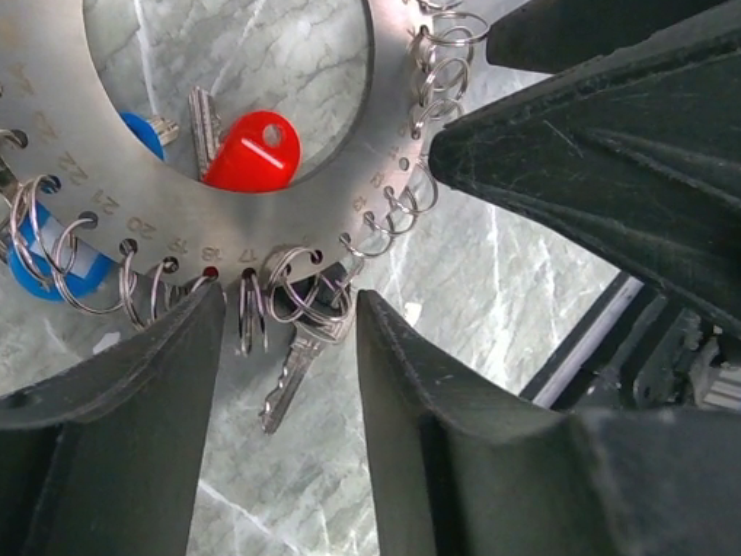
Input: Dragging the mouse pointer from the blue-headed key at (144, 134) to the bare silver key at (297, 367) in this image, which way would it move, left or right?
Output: right
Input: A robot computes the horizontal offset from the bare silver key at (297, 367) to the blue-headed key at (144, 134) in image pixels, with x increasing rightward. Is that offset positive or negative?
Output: negative
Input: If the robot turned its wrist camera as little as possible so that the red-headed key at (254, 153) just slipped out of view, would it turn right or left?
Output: right
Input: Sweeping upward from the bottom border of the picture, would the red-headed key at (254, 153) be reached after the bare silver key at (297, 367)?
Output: yes
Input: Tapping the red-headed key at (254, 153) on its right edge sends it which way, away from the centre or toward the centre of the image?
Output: away from the centre
